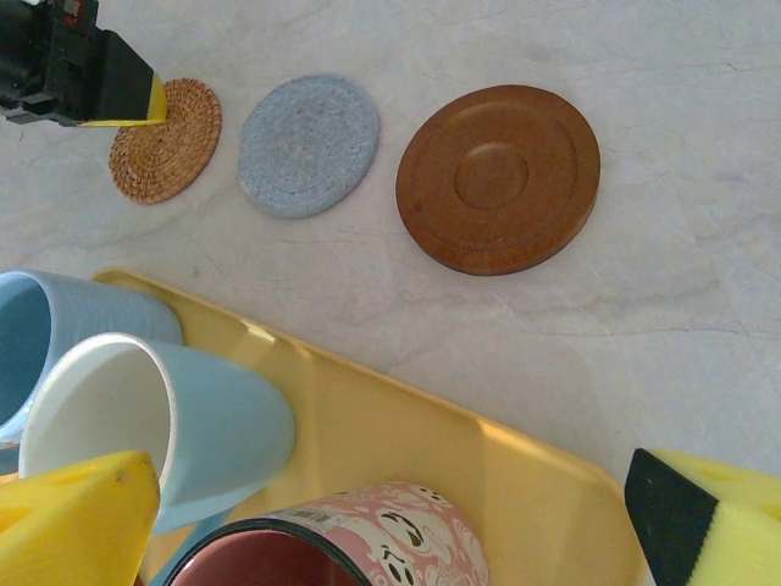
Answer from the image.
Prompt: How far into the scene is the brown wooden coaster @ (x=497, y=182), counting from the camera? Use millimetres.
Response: 260mm

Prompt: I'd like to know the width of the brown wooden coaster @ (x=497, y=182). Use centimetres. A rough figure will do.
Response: 11cm

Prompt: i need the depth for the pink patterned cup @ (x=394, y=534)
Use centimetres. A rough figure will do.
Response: 15cm

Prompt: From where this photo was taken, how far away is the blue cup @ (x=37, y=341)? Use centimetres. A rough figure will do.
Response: 30cm

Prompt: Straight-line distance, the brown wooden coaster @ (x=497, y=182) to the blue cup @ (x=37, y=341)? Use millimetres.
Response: 301mm

